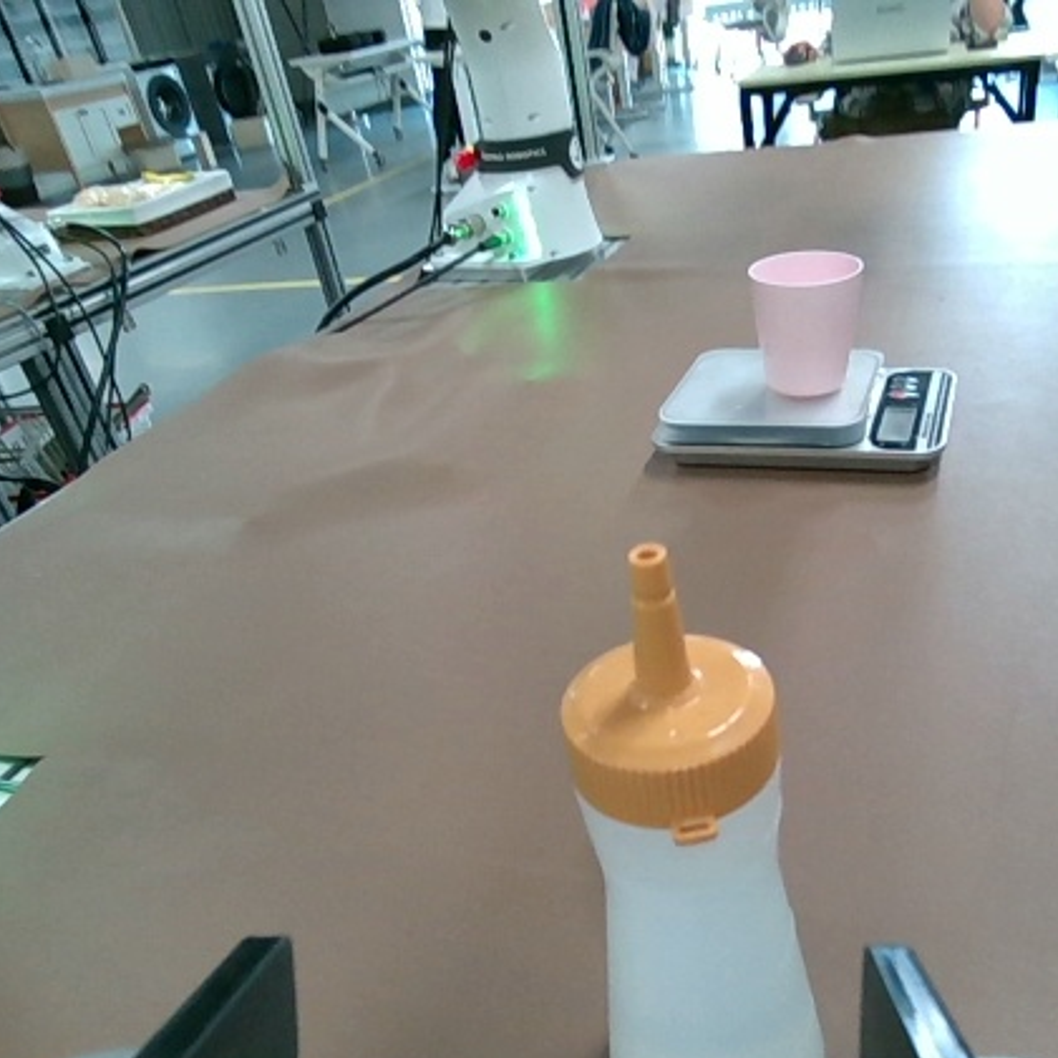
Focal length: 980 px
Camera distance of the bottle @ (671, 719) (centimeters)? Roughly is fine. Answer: Roughly 23 centimeters from the viewpoint.
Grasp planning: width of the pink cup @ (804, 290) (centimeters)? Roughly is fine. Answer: 7 centimeters wide.
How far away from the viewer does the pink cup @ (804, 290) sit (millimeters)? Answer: 626 millimeters.
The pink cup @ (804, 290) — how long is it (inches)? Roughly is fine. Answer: My estimate is 4 inches.
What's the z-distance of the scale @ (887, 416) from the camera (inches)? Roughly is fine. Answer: The scale @ (887, 416) sits about 27 inches away.
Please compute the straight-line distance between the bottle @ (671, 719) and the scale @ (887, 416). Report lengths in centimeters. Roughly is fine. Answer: approx 50 centimeters
